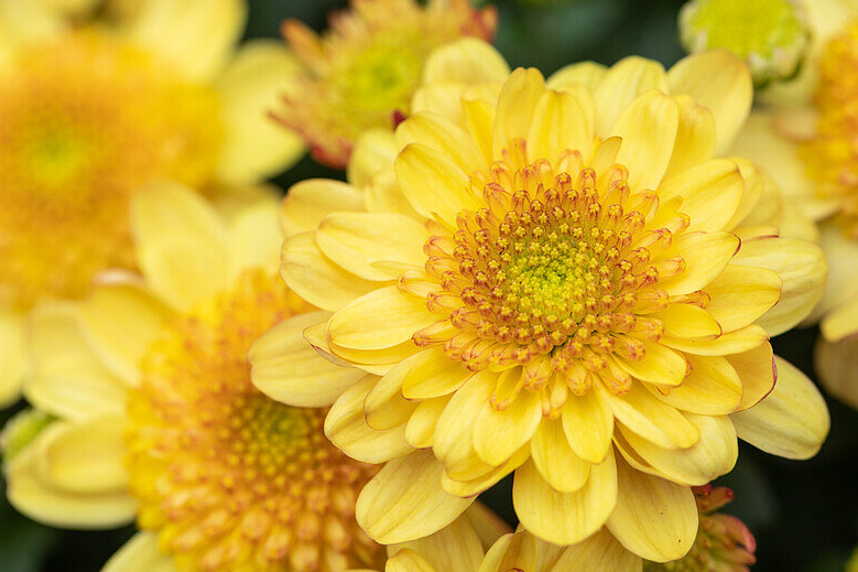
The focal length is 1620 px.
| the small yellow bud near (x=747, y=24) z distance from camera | 0.148 m |
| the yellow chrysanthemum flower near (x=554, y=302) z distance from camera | 0.131 m |
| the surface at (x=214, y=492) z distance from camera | 0.145 m |
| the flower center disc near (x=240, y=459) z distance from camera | 0.145 m |
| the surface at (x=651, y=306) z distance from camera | 0.128 m |
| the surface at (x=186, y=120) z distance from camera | 0.177 m |
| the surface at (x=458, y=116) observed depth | 0.136 m |
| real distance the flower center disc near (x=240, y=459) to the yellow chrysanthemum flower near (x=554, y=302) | 0.035 m |
